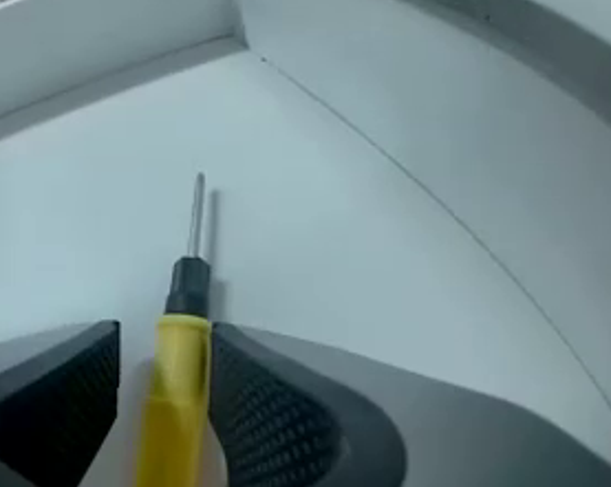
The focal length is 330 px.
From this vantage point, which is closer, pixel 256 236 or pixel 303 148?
pixel 256 236

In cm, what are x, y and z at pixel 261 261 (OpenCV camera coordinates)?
(-1.9, 0.8, 14.8)

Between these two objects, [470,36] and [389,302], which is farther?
[389,302]

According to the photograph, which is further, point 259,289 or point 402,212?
point 402,212

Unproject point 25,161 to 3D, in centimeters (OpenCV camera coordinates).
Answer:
(-16.6, -4.4, 14.9)

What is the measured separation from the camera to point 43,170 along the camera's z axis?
0.487 feet

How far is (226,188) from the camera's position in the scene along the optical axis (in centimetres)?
16.4

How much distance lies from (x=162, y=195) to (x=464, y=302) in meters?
0.15

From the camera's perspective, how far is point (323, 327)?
0.456 ft

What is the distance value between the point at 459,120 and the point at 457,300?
0.244 feet

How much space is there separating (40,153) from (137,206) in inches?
3.32

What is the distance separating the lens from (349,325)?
0.14 meters

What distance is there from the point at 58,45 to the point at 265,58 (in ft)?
0.51

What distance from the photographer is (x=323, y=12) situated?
0.522 feet

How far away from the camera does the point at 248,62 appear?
0.23 meters

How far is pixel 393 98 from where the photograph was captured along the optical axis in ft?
0.53

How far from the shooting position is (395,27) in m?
0.13

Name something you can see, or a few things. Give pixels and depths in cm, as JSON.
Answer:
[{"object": "pulled-out white drawer", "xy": [62, 188], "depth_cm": 14.6}, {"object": "screwdriver", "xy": [166, 466], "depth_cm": 10.1}]
